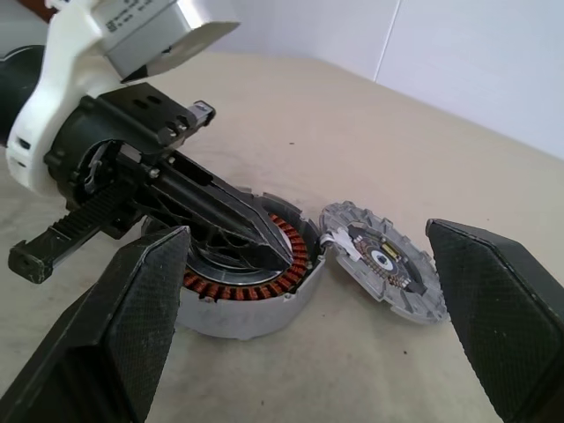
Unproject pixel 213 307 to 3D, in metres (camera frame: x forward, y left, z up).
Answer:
(0.149, 0.027, -0.041)

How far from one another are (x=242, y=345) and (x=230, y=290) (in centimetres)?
2.8

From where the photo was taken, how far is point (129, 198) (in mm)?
142

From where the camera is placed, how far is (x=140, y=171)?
0.450 ft

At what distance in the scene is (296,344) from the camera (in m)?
0.165

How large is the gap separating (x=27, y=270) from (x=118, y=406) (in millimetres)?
76

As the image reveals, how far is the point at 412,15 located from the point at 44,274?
0.671m

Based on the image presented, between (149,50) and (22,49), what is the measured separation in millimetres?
61

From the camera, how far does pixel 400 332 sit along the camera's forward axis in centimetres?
18.3

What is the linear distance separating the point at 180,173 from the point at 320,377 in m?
0.108

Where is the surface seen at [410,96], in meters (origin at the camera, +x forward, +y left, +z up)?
(0.646, -0.247, 0.212)

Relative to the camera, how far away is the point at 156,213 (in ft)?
0.486

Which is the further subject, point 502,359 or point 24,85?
point 24,85

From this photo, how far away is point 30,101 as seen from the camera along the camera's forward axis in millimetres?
122

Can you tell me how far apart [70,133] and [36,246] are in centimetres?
4.2

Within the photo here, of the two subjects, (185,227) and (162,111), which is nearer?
(185,227)

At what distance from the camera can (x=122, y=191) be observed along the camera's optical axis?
0.455ft

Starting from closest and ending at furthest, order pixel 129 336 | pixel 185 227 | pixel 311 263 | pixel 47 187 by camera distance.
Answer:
pixel 129 336
pixel 185 227
pixel 47 187
pixel 311 263

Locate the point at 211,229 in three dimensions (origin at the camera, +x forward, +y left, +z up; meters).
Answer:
(0.148, 0.027, -0.008)

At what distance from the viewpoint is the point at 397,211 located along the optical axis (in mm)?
287

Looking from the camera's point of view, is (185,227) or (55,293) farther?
(55,293)

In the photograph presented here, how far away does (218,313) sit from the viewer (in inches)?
5.94

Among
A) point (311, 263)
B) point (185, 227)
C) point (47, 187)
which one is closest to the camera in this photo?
point (185, 227)
